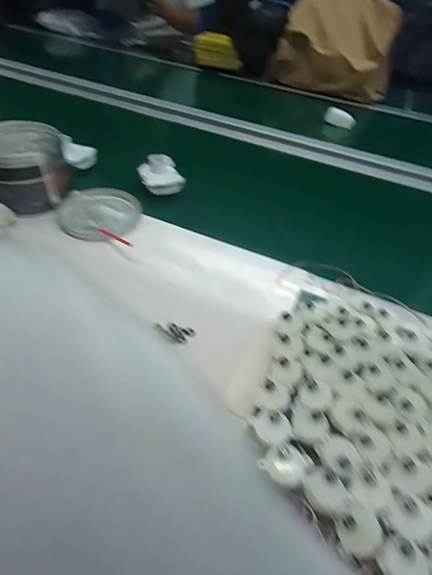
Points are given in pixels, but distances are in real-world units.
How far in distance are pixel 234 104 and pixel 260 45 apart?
23.9cm

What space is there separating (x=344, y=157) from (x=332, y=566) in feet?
2.67

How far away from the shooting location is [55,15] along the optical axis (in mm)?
1296

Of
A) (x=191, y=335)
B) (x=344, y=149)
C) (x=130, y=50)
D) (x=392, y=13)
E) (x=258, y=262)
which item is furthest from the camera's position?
(x=130, y=50)

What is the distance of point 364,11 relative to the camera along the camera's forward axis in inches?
39.33

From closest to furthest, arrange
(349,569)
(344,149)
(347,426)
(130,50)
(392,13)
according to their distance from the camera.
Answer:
1. (349,569)
2. (347,426)
3. (344,149)
4. (392,13)
5. (130,50)

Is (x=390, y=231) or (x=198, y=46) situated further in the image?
(x=198, y=46)

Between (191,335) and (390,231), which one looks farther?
(390,231)

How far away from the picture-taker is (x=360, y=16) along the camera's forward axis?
1.00 meters

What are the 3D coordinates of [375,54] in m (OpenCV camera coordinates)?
(0.488, -0.716, 1.016)

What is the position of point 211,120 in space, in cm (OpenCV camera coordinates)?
(-1.2, -44.4, 88.0)

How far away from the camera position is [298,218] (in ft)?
2.94

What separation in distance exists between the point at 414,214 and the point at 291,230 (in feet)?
0.98

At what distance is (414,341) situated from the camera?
0.39 metres

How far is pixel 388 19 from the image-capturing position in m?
1.05

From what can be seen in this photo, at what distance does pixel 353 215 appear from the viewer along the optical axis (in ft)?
2.79

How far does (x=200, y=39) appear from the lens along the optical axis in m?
1.19

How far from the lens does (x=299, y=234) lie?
3.017 ft

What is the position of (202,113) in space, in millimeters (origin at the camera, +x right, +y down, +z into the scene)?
(-35, -465, 884)

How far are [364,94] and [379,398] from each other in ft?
3.71

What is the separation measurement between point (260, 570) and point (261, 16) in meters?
1.45

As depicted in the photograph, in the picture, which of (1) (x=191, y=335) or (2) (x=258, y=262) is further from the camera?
(2) (x=258, y=262)

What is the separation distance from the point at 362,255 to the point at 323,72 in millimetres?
638
